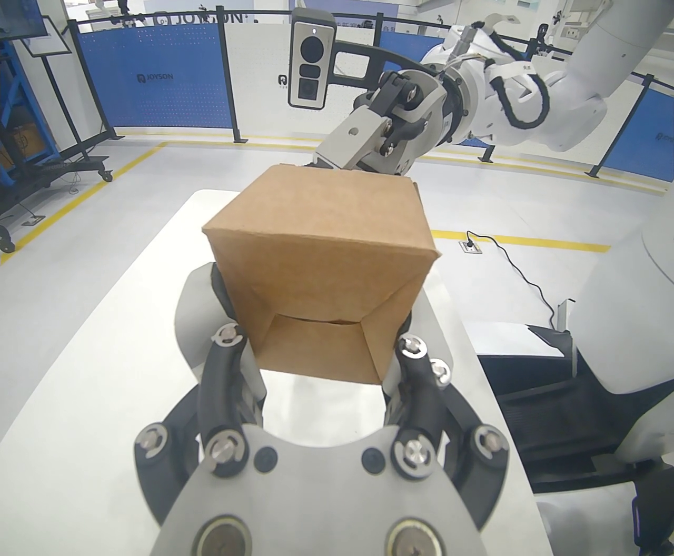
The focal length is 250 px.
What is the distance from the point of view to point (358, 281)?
0.091 meters

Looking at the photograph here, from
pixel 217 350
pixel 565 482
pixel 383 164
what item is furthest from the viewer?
pixel 565 482

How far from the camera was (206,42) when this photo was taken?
2225mm

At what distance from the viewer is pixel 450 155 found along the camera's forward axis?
2.895 m

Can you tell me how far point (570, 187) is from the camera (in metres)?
2.485

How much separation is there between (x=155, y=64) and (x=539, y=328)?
369.4 centimetres

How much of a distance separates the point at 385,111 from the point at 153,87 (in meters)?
3.578

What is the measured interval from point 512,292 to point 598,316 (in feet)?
3.998

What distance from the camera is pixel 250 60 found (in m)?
2.328

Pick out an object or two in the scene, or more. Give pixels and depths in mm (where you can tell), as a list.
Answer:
- blue fence panel (154, 78): 2448 mm
- white panel (258, 105): 2626 mm
- white cable tag (522, 66)
- carton (316, 253): 85 mm

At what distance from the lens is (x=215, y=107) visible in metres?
2.644

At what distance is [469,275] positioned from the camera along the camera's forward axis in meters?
1.450

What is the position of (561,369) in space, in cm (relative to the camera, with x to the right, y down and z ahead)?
(64.1, 23.2, 63.5)

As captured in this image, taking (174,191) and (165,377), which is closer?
(165,377)

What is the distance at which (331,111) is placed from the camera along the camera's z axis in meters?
2.635

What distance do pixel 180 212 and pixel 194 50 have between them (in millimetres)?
2817

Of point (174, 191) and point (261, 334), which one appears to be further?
point (174, 191)

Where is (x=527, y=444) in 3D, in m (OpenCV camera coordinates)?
(0.487, 0.384, 0.559)
